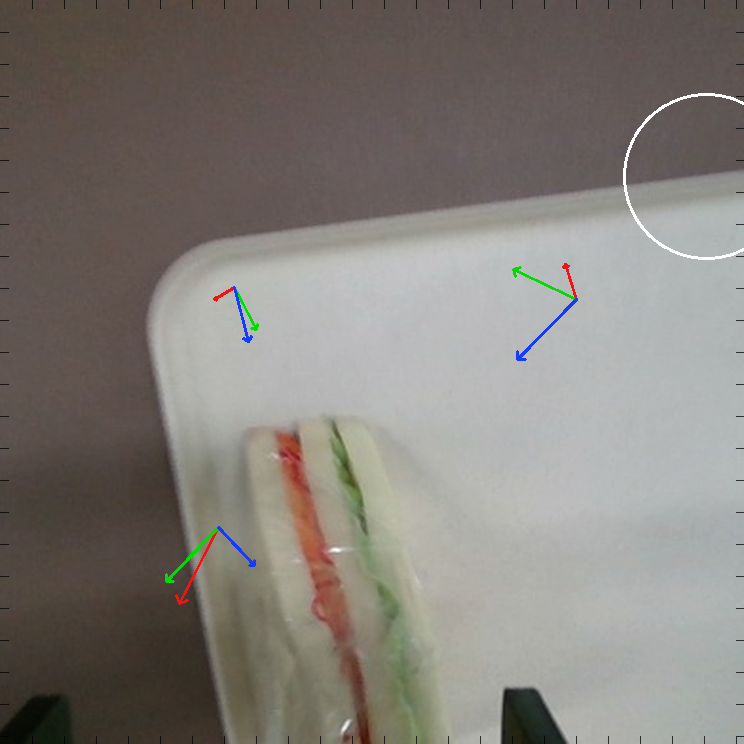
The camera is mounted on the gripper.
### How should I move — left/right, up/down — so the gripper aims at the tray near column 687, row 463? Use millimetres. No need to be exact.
138 to the right; 25 up

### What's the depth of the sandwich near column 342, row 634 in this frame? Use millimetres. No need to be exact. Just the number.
247

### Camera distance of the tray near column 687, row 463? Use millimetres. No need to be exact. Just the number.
306

